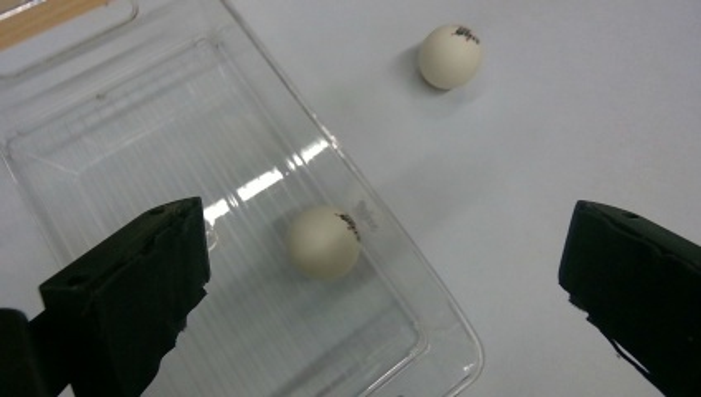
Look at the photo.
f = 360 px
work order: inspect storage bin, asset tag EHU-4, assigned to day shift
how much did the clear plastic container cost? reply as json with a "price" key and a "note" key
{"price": null, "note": "can't tell the price from a photo"}

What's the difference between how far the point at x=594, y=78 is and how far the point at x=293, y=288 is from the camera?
I'd say 4.9 cm.

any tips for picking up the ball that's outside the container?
close the gripper gently around its middle so it doesn't roll away or get squashed.

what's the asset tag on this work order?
the asset tag is EHU-4.

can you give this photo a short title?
two pale balls and a clear tray

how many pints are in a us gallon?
there are 8 us pints in a us gallon.

